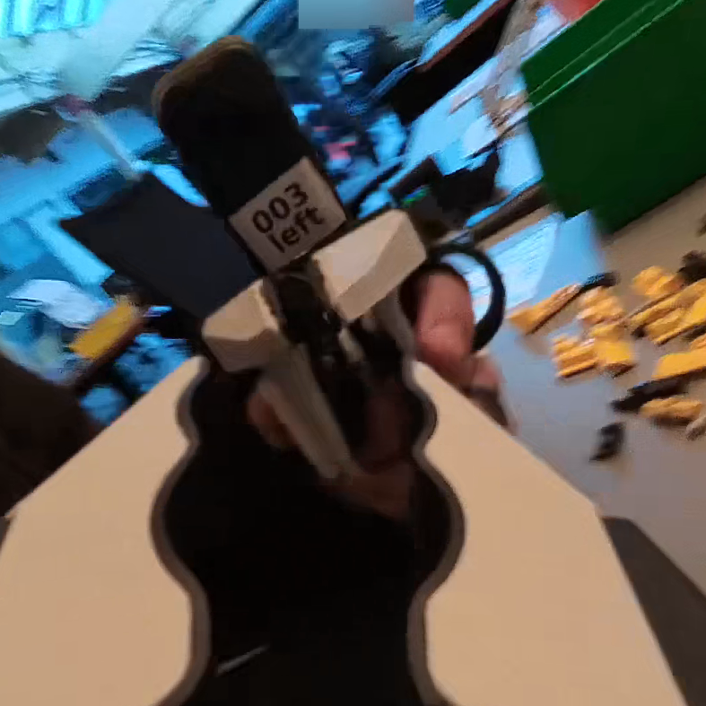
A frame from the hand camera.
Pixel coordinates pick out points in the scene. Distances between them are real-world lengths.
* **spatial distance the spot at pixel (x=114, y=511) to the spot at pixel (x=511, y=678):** 2.1 in
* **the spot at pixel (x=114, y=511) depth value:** 3.6 in
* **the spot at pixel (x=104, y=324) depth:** 135.7 in
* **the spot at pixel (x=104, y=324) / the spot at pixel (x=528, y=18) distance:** 112.0 in
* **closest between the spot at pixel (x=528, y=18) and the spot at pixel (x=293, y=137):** The spot at pixel (x=293, y=137)
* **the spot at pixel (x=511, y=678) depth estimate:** 2.7 in
